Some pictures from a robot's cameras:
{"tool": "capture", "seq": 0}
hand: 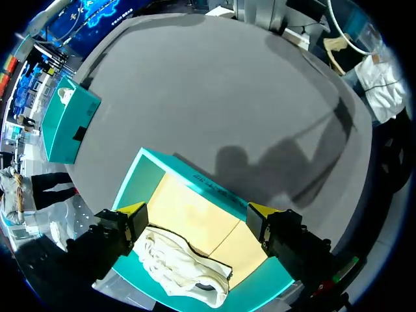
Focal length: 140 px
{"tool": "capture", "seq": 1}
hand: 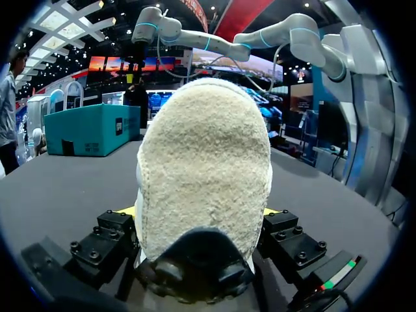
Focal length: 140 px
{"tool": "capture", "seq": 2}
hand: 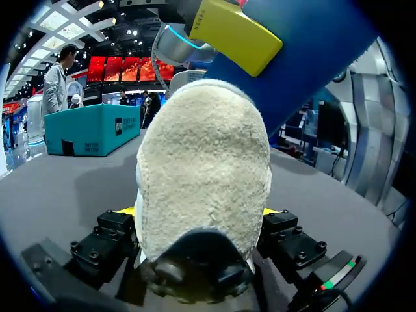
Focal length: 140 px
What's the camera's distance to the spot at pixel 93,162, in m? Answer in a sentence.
The spot at pixel 93,162 sits 0.257 m from the camera.
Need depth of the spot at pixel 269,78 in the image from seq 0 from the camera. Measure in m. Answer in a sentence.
Along the camera's viewing axis, the spot at pixel 269,78 in the image from seq 0 is 0.320 m out.
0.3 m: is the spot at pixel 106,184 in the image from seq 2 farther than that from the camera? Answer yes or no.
No
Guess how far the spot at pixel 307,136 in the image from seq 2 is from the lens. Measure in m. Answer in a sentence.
The estimated depth of the spot at pixel 307,136 in the image from seq 2 from the camera is 2.045 m.
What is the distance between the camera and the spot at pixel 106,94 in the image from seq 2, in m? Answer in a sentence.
The spot at pixel 106,94 in the image from seq 2 appears at a camera distance of 4.061 m.
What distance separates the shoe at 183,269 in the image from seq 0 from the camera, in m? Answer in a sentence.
The camera is separated from the shoe at 183,269 in the image from seq 0 by 0.214 m.
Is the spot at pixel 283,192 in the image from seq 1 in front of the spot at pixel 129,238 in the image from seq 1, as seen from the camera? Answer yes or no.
No
